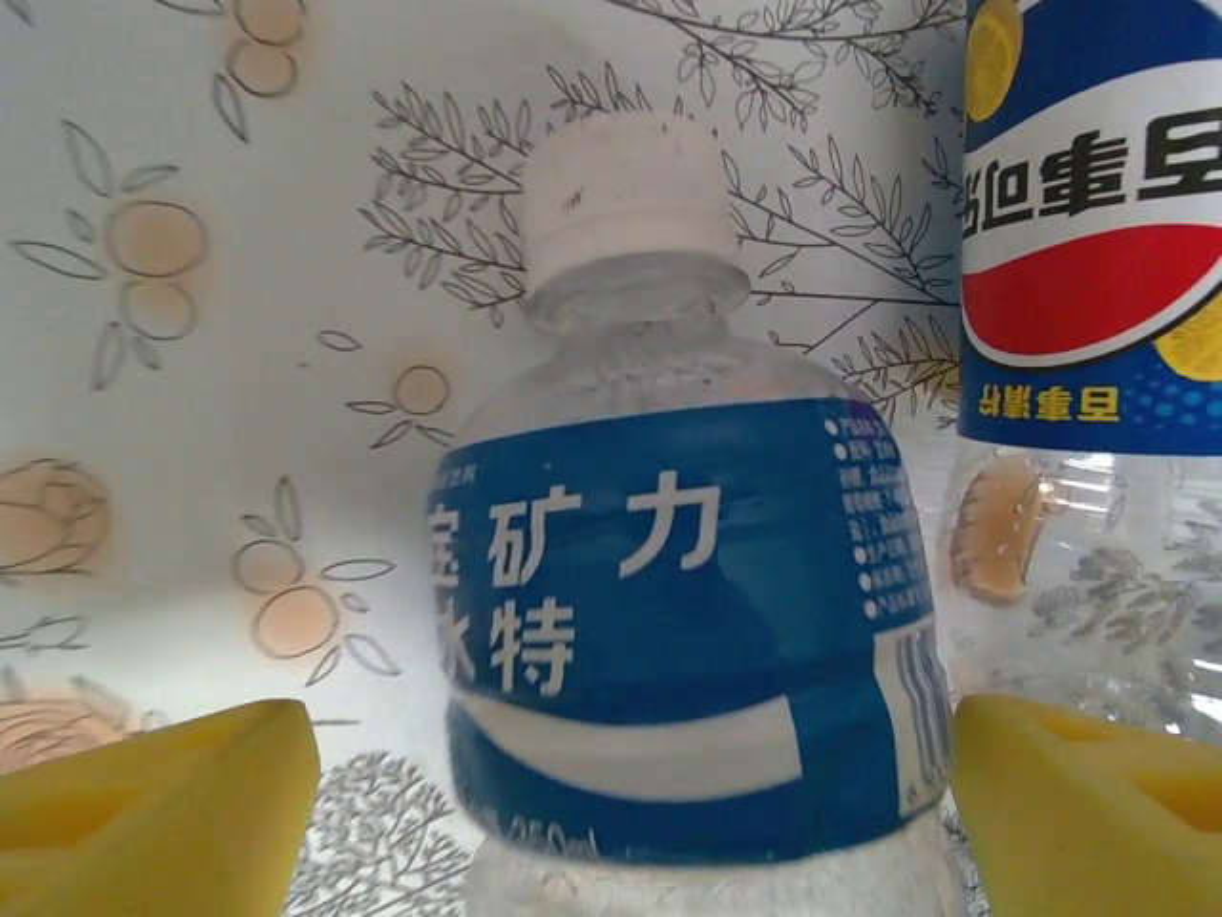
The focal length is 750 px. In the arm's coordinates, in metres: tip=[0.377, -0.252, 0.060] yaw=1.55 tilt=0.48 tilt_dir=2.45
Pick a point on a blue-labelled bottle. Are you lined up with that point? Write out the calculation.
Blue-labelled bottle: pixel (701, 726)
Spot straight below the gripper: (631, 732)
Error right in the picture ≈ 0.001 m
Error up in the picture ≈ 0.010 m
Picture right, in the arm's axes = (cos(yaw), sin(yaw)) = (cos(1.55), sin(1.55)) = (0.021, 1.000)
Picture up, in the arm's axes = (-sin(yaw), cos(yaw)) = (-1.000, 0.021)
Move = error right × picture right + error up × picture up = 0.001 × (0.021, 1.000) + 0.010 × (-1.000, 0.021) = (-0.010, 0.001) m
New position = tip + move = (0.377, -0.252) + (-0.010, 0.001) = (0.367, -0.251) m
Distance to move = √((-0.010)² + 0.001²) = 0.010 m
Lined up (within 0.02 m)? 0.010 < 0.02, so yes
